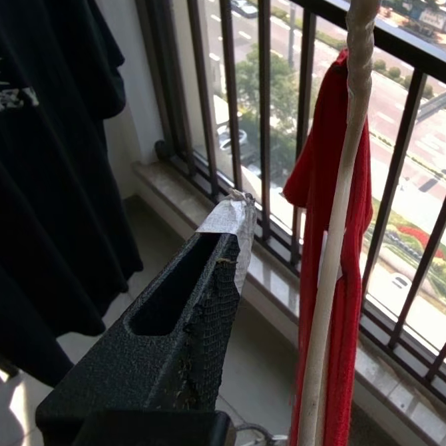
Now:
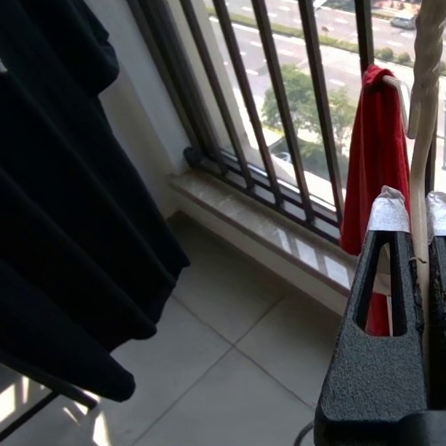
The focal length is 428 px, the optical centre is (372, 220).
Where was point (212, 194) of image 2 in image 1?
[176, 190]
